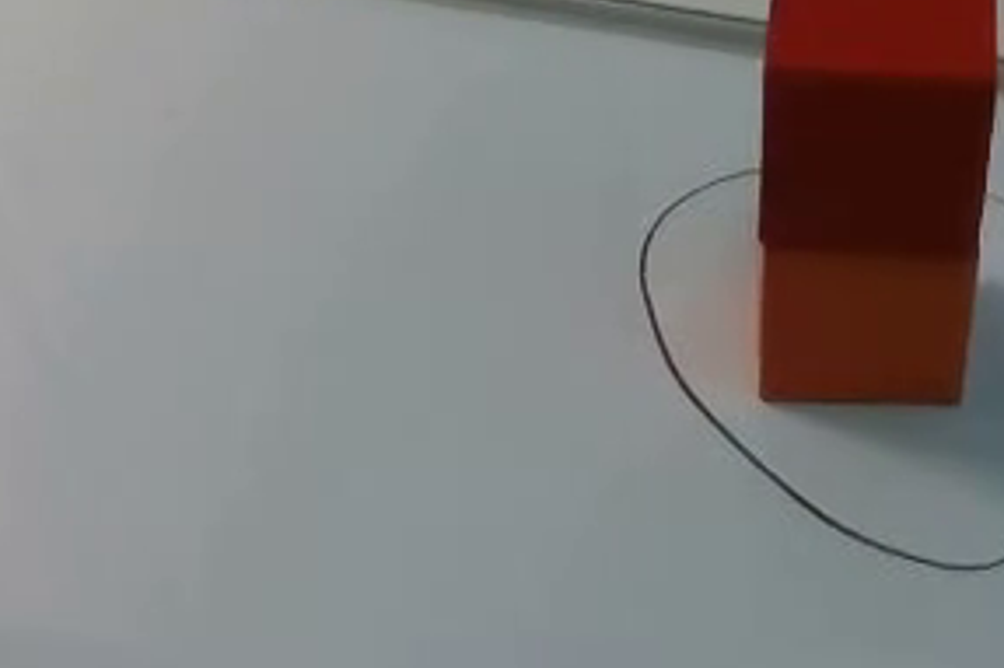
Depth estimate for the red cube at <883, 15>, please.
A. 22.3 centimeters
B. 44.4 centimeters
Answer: B.
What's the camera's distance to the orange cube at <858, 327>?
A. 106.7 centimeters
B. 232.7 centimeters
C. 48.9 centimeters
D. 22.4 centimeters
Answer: C.
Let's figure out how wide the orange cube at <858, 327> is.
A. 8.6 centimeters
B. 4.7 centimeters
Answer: B.
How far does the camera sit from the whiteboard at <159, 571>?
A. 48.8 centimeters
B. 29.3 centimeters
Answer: A.
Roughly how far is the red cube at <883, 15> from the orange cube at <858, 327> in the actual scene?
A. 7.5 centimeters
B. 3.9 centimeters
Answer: A.
